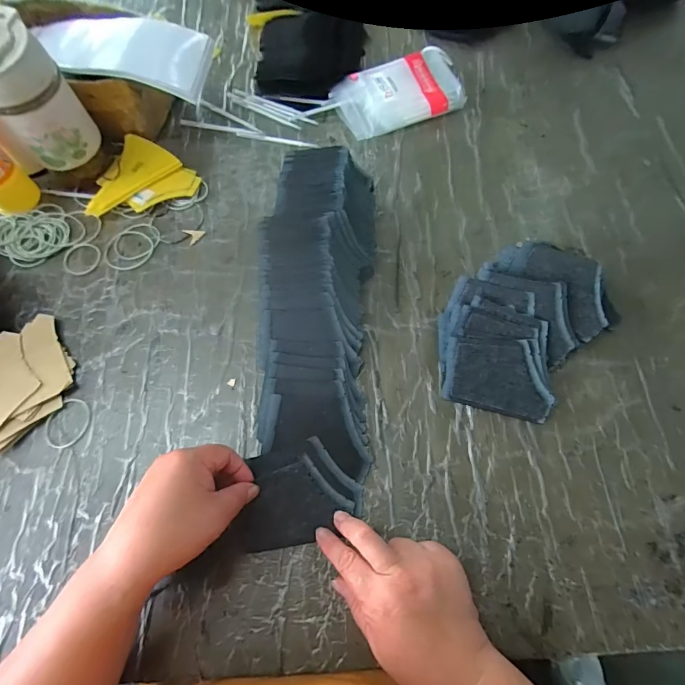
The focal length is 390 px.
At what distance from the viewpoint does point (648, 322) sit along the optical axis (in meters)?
0.426

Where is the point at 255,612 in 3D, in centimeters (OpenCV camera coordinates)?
(-7.2, 22.4, 32.4)

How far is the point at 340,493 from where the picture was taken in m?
0.357

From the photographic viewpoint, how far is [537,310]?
0.395m

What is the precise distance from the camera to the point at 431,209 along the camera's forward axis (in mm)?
484

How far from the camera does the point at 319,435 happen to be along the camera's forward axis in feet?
1.228

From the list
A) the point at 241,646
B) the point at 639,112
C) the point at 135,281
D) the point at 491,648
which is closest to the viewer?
the point at 491,648

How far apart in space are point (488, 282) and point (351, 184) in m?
0.190

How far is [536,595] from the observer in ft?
1.081

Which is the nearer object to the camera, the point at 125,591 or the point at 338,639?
the point at 125,591

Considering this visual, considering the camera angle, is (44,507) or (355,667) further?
(44,507)

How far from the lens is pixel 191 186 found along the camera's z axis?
1.595 feet

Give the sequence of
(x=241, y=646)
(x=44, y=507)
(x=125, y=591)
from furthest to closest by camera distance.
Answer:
(x=44, y=507)
(x=241, y=646)
(x=125, y=591)

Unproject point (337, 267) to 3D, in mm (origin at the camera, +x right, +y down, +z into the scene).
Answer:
(-5, -80, 414)

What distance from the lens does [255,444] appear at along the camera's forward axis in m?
0.378

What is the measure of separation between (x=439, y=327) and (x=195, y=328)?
26.4 centimetres

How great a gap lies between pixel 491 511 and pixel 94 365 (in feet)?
1.376

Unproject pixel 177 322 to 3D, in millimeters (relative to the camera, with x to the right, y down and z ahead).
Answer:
(-181, -21, 427)

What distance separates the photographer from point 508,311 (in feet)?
1.302

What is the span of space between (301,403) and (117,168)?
380mm

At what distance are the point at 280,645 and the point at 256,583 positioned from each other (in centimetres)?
4.9

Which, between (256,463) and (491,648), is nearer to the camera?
(491,648)

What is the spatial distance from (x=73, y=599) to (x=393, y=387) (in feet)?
0.975
